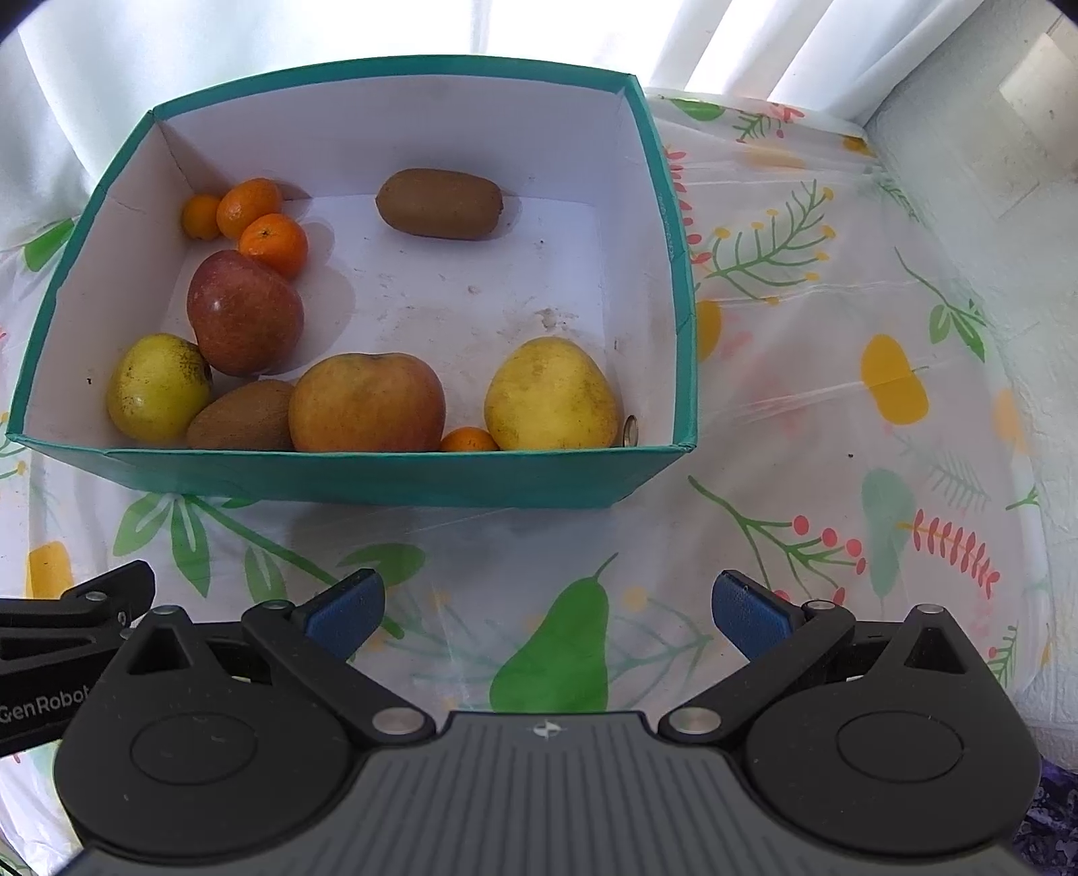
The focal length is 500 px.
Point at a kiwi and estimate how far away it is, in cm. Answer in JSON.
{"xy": [424, 202], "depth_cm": 25.2}
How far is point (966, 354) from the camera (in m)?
0.321
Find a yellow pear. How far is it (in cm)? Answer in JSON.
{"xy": [548, 397], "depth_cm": 20.6}
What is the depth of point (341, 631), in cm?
9.7
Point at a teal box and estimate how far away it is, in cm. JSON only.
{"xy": [585, 259], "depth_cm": 28.9}
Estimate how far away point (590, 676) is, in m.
0.231
